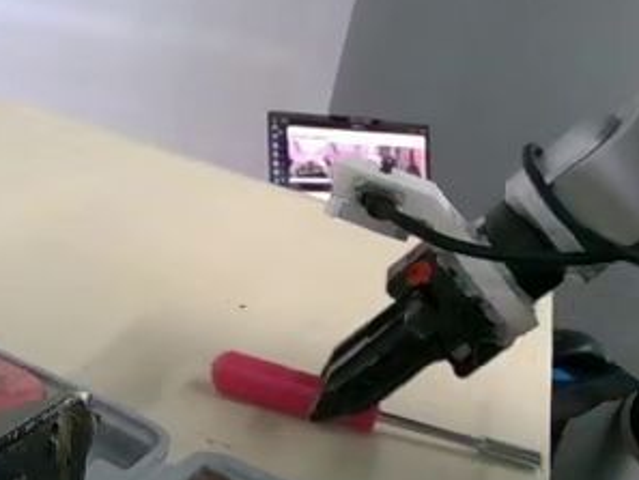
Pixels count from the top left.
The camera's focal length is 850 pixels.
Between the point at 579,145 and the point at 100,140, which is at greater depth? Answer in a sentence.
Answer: Of the point at 579,145 and the point at 100,140, the more remote from the camera is the point at 100,140.
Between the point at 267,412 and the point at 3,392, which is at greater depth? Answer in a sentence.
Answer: Of the point at 267,412 and the point at 3,392, the more remote from the camera is the point at 267,412.
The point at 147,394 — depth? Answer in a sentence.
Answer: From the viewpoint of this photo, the point at 147,394 is 0.389 m away.
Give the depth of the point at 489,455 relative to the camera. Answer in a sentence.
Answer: The point at 489,455 is at a depth of 0.408 m.
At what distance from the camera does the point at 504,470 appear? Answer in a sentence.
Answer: The point at 504,470 sits 0.398 m from the camera.
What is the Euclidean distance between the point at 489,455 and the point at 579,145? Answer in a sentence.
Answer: The vector from the point at 489,455 to the point at 579,145 has a length of 0.153 m.
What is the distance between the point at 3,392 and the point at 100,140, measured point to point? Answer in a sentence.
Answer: The estimated distance from the point at 100,140 to the point at 3,392 is 0.485 m.
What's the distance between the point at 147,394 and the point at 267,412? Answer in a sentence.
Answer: The real-world distance between the point at 147,394 and the point at 267,412 is approximately 0.058 m.
